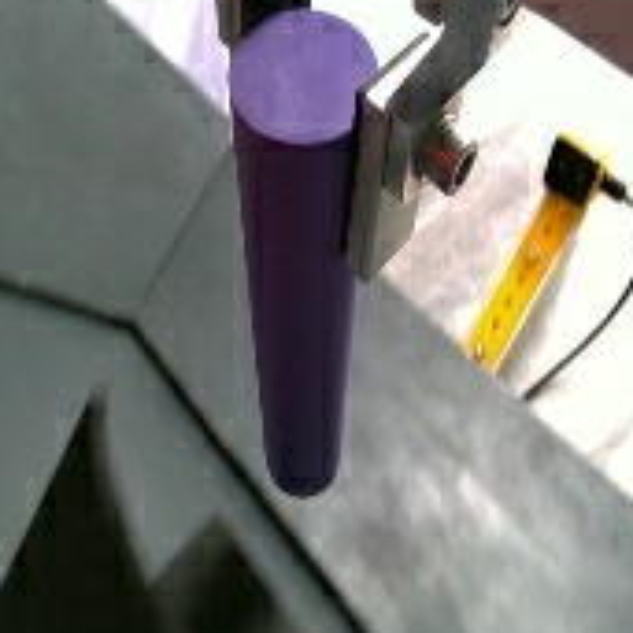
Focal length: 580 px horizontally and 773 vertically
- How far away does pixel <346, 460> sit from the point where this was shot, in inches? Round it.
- 16 inches
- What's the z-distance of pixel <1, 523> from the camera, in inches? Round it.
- 9 inches
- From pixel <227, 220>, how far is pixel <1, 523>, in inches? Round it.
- 14 inches
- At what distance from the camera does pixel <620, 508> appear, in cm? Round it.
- 42 centimeters
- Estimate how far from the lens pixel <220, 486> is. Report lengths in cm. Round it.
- 39 centimeters
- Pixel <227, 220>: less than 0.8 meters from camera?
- Yes
